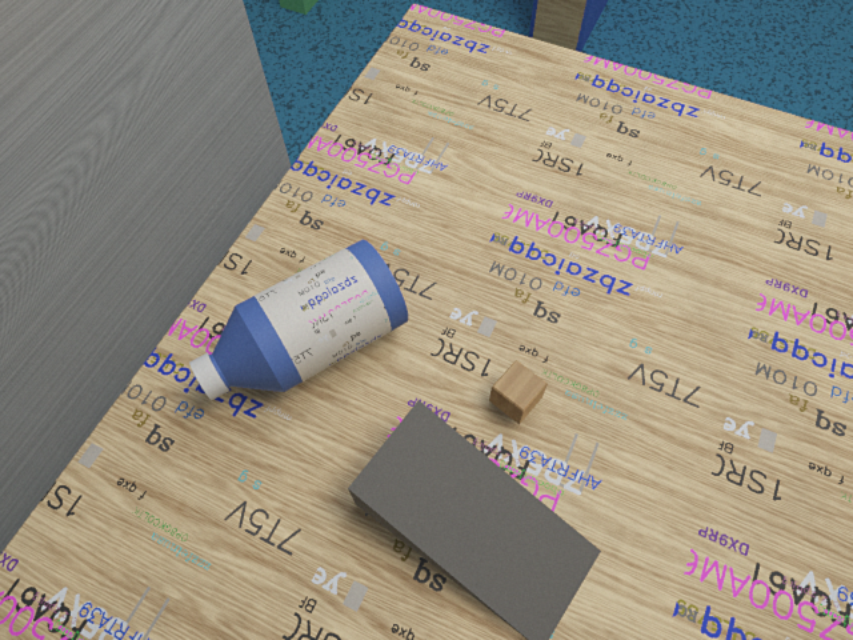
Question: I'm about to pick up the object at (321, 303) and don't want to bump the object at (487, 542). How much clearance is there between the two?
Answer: 6.1 cm.

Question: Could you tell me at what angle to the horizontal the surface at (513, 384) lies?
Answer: 0°.

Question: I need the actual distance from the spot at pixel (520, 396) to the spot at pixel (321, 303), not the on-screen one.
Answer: 14.8 cm.

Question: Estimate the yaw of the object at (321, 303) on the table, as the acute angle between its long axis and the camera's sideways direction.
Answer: 33°.

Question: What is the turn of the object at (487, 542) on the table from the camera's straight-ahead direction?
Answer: 51°.

